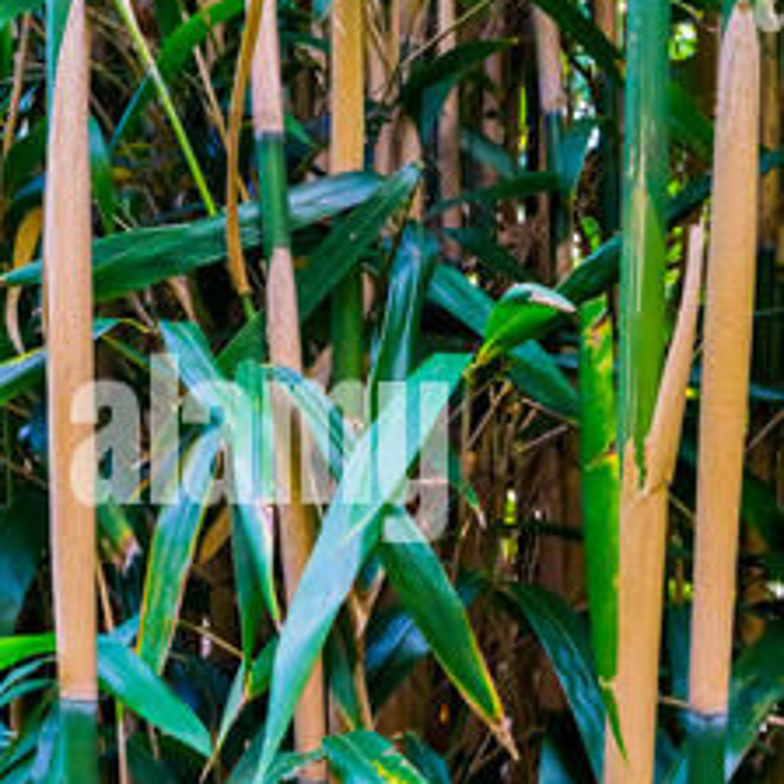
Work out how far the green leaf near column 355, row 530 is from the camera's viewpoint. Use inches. roughly 45.3 in
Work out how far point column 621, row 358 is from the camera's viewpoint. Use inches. roughly 46.4 in
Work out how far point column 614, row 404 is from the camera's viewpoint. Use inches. roughly 47.2 in
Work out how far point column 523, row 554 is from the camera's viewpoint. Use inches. roughly 62.9 in
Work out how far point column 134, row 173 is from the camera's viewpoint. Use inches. roughly 60.2 in
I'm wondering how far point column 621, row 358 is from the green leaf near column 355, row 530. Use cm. roughly 16.5 cm
